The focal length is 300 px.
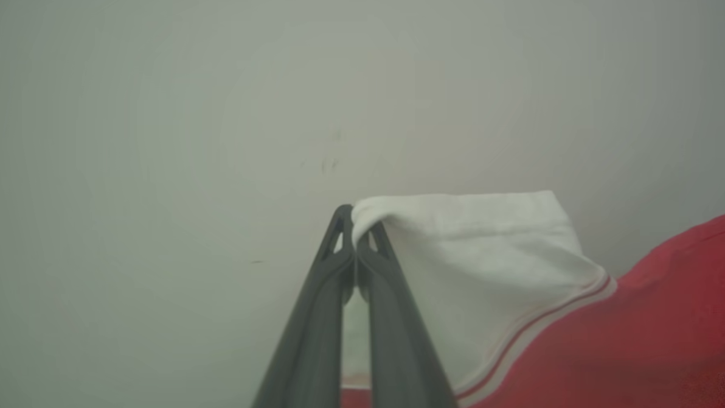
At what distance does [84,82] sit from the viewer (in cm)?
28.6

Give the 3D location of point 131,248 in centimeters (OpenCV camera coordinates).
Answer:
(-26.7, 5.2, 34.3)

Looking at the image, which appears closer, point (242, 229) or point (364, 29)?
point (364, 29)

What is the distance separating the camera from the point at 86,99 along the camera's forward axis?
29.1 centimetres

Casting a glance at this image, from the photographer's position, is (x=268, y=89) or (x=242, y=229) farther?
(x=242, y=229)

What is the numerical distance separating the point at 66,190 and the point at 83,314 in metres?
0.16

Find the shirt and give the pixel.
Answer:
[659,336]

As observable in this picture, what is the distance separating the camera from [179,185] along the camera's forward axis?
1.079 feet

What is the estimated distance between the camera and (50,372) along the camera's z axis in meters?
0.38

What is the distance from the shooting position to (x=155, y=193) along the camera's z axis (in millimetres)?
328

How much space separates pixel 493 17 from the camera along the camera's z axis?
316 millimetres

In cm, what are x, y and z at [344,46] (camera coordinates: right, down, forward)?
(-1.9, -16.7, 30.8)

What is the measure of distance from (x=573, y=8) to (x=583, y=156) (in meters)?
0.18

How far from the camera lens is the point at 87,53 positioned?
0.913 feet

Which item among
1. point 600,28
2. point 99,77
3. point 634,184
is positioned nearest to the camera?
point 99,77

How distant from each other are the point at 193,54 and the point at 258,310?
0.30 m

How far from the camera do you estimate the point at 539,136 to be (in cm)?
36.7

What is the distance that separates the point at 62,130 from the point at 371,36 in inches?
13.31
